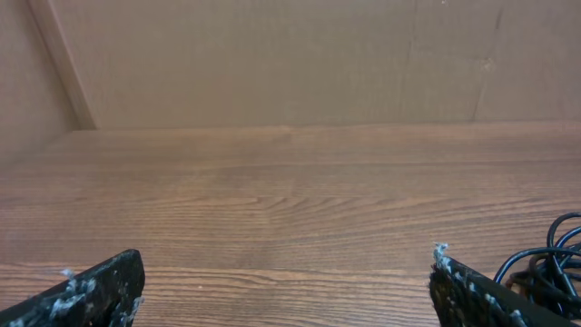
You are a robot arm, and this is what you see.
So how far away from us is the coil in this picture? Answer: 25.5 cm.
